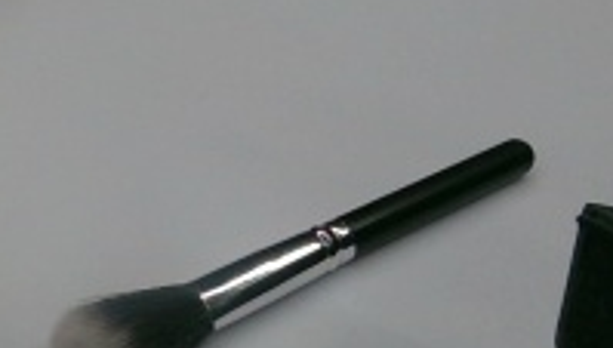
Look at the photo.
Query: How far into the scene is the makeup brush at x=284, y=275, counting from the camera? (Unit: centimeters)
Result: roughly 16.6 cm
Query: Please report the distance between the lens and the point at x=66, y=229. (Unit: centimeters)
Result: roughly 18.8 cm
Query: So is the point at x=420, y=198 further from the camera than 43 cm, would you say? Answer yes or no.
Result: no
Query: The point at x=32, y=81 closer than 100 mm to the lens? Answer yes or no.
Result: no
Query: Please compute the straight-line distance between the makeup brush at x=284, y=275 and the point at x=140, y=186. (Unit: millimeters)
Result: roughly 65 mm
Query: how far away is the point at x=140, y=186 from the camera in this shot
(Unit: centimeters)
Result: roughly 20.6 cm
